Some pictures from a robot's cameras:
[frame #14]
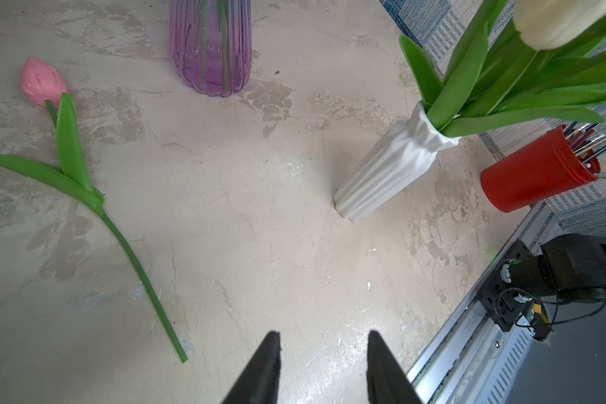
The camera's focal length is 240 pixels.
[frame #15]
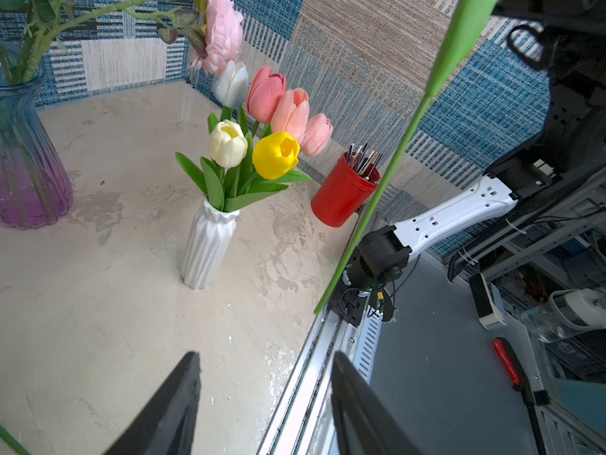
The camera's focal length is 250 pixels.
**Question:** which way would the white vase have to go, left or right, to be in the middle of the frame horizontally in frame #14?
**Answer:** left

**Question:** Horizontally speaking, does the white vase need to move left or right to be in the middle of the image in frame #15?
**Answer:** right

